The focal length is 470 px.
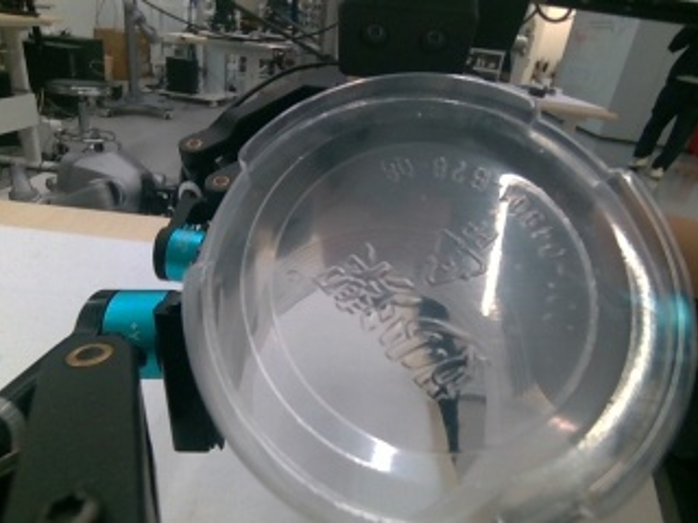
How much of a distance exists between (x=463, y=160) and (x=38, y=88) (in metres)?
3.258

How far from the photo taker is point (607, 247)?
0.073 m

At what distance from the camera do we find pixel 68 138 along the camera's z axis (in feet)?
8.552

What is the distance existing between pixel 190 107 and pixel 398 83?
4.790 m

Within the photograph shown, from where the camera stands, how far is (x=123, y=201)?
1795 mm

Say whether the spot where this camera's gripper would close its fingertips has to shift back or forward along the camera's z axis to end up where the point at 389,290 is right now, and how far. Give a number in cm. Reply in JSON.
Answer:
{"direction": "back", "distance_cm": 3.5}

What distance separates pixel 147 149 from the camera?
2.912 metres

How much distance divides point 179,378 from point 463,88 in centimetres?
6.7

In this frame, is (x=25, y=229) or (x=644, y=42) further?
(x=644, y=42)

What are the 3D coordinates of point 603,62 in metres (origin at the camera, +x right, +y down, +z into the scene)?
(2.208, -1.737, 4.120)

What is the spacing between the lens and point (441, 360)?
7.4 centimetres

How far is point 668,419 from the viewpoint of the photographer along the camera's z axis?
62mm

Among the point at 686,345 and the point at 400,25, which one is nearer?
the point at 686,345

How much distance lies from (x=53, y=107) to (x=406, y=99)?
130.04 inches

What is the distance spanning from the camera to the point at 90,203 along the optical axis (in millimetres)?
1713

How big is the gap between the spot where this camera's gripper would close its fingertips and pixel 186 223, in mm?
60

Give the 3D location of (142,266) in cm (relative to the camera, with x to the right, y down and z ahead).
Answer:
(-20.7, 0.5, 46.8)

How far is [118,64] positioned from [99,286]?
4.229m

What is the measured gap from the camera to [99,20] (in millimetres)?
3738

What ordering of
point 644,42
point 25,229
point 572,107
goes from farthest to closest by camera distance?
point 644,42
point 572,107
point 25,229

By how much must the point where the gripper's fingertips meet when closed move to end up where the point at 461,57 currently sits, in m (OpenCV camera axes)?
(0.030, -0.076, 0.049)

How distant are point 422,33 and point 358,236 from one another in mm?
108

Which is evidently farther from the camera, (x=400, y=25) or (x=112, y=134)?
(x=112, y=134)

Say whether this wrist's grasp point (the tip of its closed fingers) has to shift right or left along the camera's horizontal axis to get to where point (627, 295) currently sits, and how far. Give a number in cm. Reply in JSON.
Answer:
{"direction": "right", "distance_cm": 3.3}

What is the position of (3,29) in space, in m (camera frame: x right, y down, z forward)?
(-1.670, -1.123, 2.218)

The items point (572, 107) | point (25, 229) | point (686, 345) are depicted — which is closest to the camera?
point (686, 345)

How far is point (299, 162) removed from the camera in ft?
0.264
